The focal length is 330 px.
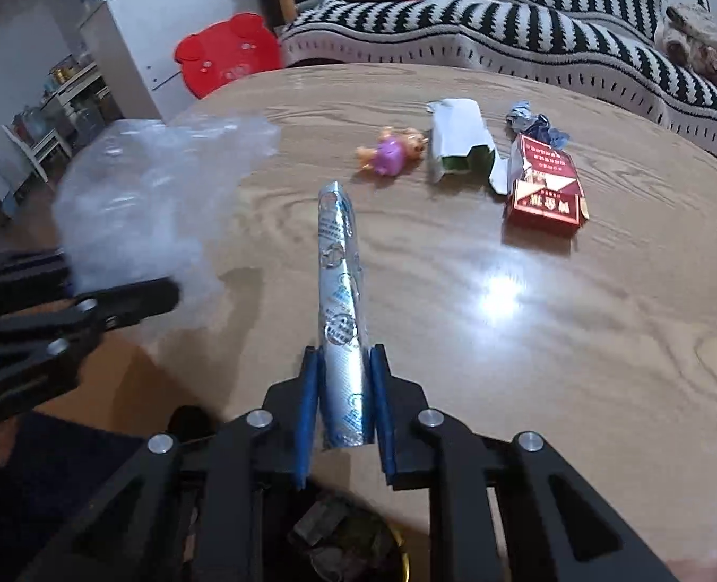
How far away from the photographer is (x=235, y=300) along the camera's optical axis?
22.8 centimetres

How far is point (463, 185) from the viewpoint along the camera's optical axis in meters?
0.26

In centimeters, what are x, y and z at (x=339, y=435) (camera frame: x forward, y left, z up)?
(9.3, 0.5, -4.4)

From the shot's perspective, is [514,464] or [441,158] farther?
[441,158]

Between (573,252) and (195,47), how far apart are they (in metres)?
1.09

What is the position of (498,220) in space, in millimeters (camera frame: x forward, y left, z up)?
(228, -107, 52)

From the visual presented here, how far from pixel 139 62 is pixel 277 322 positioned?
1.26 m

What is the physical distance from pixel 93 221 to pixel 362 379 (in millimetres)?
126

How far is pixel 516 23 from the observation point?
53.8 centimetres

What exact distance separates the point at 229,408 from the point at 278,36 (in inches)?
45.01

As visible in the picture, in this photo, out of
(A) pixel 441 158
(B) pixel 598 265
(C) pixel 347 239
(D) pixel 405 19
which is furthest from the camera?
(D) pixel 405 19

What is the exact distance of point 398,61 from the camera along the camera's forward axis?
74.8 cm

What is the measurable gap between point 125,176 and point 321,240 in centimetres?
8.8

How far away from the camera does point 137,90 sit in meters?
0.87

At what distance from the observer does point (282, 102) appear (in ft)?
1.37

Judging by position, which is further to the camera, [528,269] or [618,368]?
[528,269]

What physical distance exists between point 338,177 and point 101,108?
3.30 metres

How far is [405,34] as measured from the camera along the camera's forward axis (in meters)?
0.67

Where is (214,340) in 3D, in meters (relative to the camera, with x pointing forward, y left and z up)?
(0.212, 0.101, -0.036)

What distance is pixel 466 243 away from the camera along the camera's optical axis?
0.22 meters

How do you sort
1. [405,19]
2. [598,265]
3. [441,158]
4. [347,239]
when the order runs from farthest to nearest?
[405,19]
[441,158]
[598,265]
[347,239]

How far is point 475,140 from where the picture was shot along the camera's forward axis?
0.762 feet

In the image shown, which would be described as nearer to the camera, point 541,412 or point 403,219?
point 541,412
